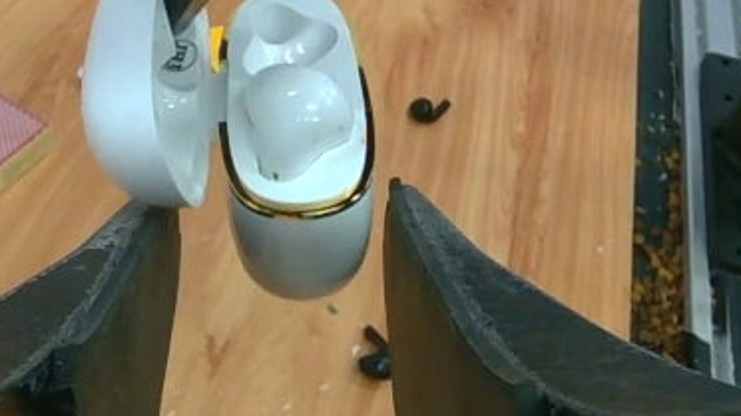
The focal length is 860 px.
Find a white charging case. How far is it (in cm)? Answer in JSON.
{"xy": [253, 80], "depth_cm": 13.2}
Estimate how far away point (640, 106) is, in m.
0.612
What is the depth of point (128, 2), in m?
0.127
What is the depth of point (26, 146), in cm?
48.4
